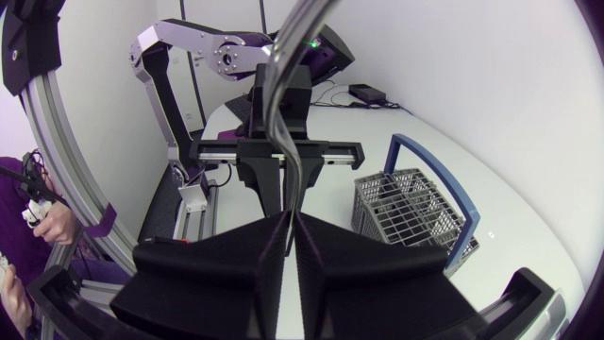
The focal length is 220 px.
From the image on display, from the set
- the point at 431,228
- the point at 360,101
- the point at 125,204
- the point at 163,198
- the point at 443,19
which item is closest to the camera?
the point at 431,228

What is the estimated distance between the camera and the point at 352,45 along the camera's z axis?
52.27 inches

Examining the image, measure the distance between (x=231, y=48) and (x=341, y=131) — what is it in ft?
2.130

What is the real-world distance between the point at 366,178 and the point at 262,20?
269.1 cm

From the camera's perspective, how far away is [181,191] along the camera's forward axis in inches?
17.46

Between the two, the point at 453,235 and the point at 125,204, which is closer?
the point at 453,235

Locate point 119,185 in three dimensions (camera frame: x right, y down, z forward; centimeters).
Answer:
(-125.6, 19.1, 116.6)

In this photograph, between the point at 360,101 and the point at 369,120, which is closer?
the point at 369,120

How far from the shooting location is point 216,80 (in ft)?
8.524

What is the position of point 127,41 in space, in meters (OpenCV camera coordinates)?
(-1.516, -1.082, 1.297)

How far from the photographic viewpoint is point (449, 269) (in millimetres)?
204

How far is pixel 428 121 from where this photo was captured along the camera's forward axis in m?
0.828

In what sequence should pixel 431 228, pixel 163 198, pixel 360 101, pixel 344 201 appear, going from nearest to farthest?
pixel 431 228, pixel 344 201, pixel 360 101, pixel 163 198

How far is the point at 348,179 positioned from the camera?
1.873 ft

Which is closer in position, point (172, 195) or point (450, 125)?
point (450, 125)

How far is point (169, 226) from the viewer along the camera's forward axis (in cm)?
139.7

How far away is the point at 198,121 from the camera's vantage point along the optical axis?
9.268 feet

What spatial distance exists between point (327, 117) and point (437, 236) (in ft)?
2.548

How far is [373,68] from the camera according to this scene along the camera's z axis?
1174mm

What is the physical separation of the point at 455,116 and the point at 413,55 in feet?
1.160

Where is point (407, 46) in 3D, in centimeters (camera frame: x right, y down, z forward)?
(54.5, -53.8, 82.1)

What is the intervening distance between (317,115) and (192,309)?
99.5cm

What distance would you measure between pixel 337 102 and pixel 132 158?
63.90 inches
